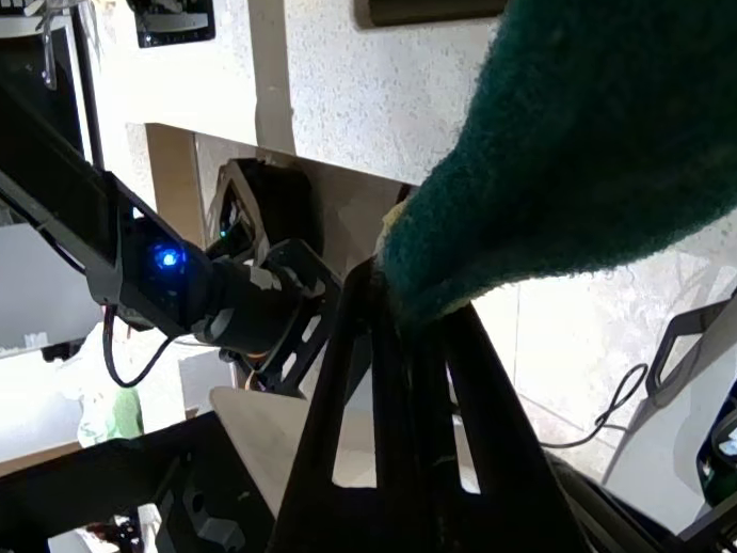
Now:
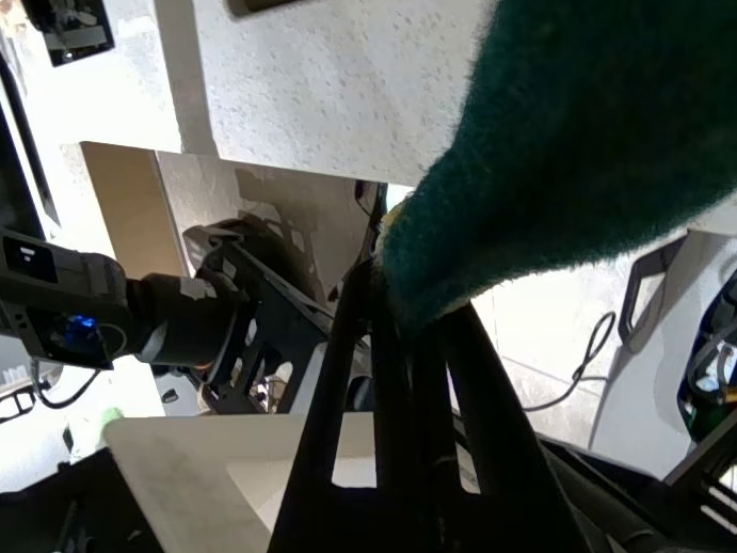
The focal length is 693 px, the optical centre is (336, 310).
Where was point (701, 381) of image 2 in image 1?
[723, 445]
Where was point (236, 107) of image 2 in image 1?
[343, 113]
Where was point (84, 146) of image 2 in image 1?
[150, 128]
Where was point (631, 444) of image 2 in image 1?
[644, 497]
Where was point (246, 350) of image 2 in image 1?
[302, 346]
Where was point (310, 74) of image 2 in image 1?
[434, 91]
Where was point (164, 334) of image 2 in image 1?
[229, 317]
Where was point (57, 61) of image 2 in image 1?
[142, 42]
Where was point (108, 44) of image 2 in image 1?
[205, 34]
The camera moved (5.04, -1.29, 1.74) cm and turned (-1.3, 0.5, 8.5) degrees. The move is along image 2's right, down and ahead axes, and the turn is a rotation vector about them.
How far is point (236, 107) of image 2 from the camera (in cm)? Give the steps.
Same point in image 1: (343, 113)
Lens distortion: small
With the camera's turn undone = (343, 113) rotated by (1.3, -0.5, -8.5) degrees = (306, 98)
Disparity in x = 306 - 236 = 70 px
Pixels from centre = 306 - 336 = -30 px
Depth = (focal length * move right - pixels from centre * move ahead) / disparity = (693 * 5.04 - (-30) * 1.74) / 70 = (3492.72 - (-52.2)) / 70 = 3544.92 / 70 = 50.6 cm
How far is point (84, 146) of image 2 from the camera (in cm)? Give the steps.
Same point in image 1: (150, 128)
Lens distortion: small
With the camera's turn undone = (150, 128) rotated by (1.3, -0.5, -8.5) degrees = (116, 141)
Disparity in x = 116 - 84 = 32 px
Pixels from centre = 116 - 336 = -220 px
Depth = (focal length * move right - pixels from centre * move ahead) / disparity = (693 * 5.04 - (-220) * 1.74) / 32 = (3492.72 - (-382.8)) / 32 = 3875.52 / 32 = 121.1 cm
